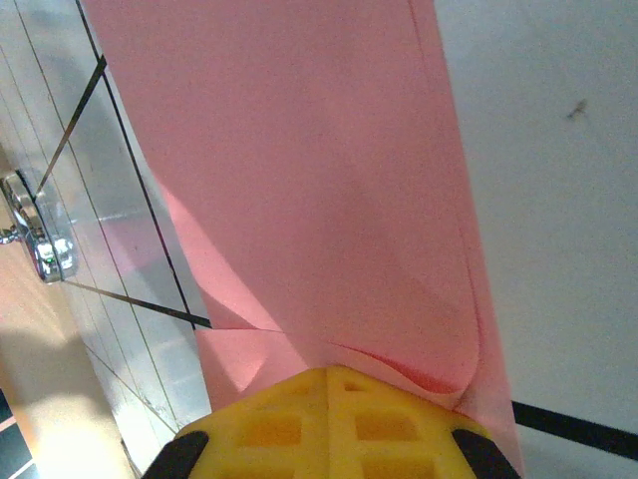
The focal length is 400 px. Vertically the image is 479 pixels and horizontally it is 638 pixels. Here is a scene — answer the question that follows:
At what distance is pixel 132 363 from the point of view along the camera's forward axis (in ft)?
1.008

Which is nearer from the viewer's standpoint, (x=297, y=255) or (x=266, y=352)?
(x=297, y=255)

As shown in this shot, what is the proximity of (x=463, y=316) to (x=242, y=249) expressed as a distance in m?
0.062

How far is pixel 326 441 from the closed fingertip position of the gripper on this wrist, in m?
0.033

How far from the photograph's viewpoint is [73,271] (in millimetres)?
395

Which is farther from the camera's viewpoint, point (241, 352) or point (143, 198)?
point (143, 198)

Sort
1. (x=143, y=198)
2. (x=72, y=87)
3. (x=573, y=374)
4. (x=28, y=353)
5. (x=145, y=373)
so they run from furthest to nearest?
(x=28, y=353) > (x=145, y=373) > (x=72, y=87) > (x=143, y=198) > (x=573, y=374)

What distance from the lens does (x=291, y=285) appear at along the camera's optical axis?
94 mm

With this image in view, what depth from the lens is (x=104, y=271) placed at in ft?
0.877

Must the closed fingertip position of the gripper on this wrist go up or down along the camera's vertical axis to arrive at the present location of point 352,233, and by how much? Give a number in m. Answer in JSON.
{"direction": "up", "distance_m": 0.036}

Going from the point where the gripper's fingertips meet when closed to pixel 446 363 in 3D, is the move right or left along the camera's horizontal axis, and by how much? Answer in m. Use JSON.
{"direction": "right", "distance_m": 0.019}

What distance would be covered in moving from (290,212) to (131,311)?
0.652ft

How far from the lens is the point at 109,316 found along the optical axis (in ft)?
1.035

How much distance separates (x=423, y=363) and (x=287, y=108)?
5.4cm

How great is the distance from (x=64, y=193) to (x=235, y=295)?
241 millimetres

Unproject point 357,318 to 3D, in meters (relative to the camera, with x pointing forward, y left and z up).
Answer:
(0.080, -0.008, -0.015)

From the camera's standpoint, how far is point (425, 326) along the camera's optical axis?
0.221 feet

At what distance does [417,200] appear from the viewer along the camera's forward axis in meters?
0.061

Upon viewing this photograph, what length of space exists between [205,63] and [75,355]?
68.0 centimetres

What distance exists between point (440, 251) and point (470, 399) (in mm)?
26

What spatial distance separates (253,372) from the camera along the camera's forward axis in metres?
0.120

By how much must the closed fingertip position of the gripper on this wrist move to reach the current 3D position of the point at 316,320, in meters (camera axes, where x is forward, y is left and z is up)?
(-0.002, 0.003, 0.017)

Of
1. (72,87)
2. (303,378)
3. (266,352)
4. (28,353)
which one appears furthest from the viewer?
(28,353)

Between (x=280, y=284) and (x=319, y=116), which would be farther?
(x=280, y=284)

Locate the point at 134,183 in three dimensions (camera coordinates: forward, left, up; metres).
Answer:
(0.158, 0.074, 0.024)

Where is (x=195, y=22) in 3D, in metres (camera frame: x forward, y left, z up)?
(0.088, 0.028, 0.050)

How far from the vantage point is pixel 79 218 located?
0.272m
